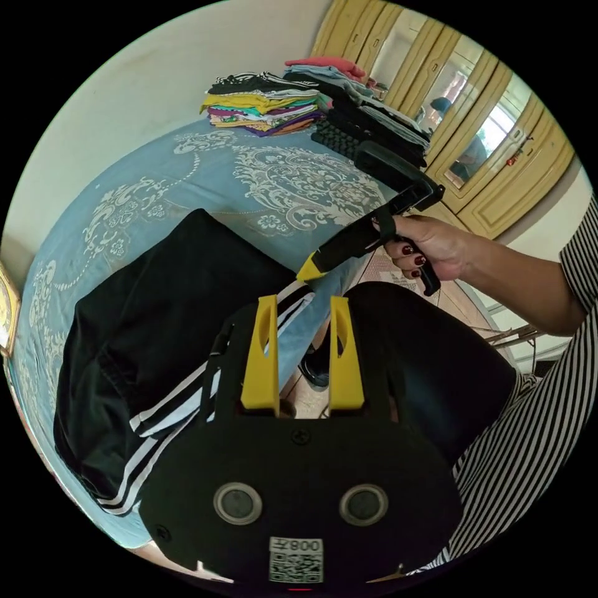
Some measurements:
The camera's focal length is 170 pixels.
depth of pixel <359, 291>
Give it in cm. 27.7 centimetres
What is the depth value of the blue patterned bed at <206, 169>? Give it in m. 0.402 metres
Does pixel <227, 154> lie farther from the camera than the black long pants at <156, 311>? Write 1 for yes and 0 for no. 1
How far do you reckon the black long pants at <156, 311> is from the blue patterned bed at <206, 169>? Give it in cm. 47.2 centimetres
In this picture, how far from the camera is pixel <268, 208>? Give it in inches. 14.7 inches
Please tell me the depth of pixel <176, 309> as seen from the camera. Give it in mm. 241 millimetres
